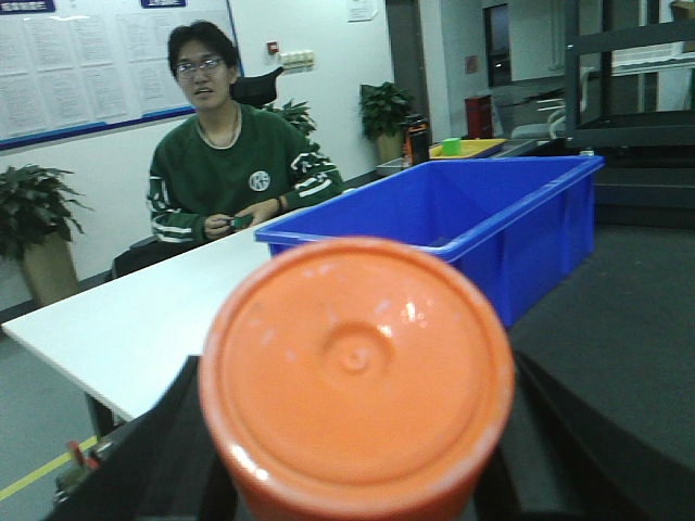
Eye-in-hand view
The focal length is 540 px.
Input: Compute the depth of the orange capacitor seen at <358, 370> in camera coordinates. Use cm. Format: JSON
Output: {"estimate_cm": 9.1}
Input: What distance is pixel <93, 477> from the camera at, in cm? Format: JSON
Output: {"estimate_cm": 8.0}
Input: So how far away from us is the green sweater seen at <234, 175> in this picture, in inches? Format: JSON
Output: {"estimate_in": 67.6}
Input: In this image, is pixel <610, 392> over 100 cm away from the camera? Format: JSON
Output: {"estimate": false}
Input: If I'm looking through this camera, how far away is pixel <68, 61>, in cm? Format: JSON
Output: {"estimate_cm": 319.7}
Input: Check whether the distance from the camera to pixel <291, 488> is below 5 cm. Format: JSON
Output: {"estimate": false}
